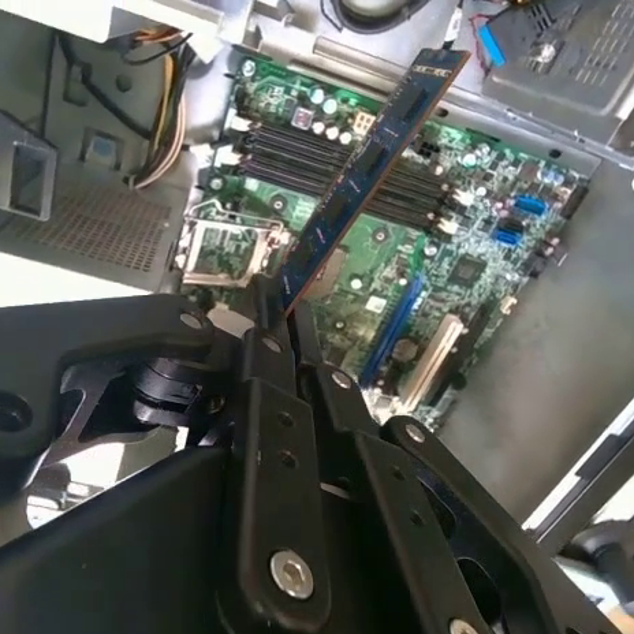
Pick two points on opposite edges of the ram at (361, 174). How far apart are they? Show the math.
Actual size ≈ 7.3 cm
Opposite edges: (280, 292), (447, 51)
Size in pixels = √((447 − 280)² + (292 − 51)²) = 293 px
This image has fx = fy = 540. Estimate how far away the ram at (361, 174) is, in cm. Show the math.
Distance = focal length × actual size / size in pixels = 540 × 7.3 / 293 = 13.5 cm
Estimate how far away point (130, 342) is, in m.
0.095
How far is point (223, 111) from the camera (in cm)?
33.9
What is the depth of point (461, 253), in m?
0.384
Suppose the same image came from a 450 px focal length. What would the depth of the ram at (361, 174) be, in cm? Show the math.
Distance = focal length × actual size / size in pixels = 450 × 7.3 / 293 = 11.2 cm
